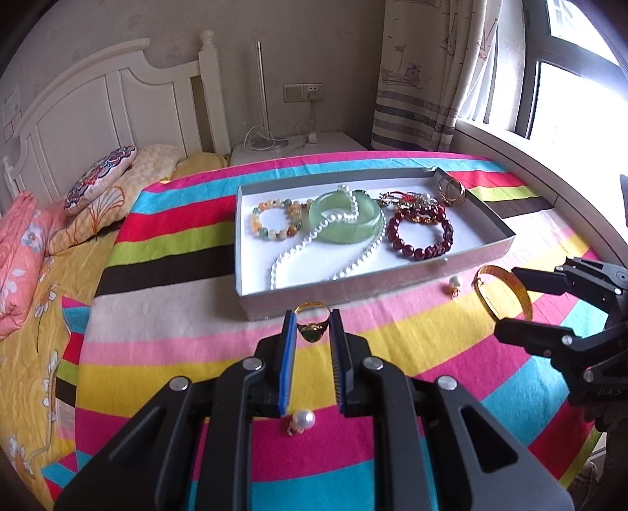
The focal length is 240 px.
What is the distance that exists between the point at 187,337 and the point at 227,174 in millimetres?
296

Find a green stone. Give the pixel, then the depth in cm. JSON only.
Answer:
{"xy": [311, 327], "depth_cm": 12.5}

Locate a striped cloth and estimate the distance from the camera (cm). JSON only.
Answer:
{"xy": [177, 326], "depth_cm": 17.5}

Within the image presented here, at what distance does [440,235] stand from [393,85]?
748mm

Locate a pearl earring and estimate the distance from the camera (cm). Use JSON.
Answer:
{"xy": [303, 421], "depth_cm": 11.8}

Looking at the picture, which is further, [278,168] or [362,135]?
[362,135]

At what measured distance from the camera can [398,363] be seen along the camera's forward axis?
15.2 cm

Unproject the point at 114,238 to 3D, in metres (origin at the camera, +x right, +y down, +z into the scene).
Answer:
(-0.603, -0.061, 0.547)

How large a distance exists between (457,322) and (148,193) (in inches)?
18.39

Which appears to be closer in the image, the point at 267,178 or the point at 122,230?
the point at 122,230

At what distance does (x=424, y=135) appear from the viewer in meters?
0.729

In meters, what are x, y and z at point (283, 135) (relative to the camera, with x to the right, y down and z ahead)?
(-0.135, -0.558, 0.996)

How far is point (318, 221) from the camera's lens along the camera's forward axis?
9.24 inches

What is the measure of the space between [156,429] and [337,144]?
100.7cm

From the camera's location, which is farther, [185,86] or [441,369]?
[185,86]

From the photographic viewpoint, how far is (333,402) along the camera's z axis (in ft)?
0.443

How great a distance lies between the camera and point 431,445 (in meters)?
0.054

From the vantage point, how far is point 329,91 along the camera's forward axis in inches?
35.53

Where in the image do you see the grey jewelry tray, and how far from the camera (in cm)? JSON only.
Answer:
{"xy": [353, 289], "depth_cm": 17.8}

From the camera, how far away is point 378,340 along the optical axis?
166 millimetres

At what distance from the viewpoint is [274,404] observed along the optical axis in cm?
6.6
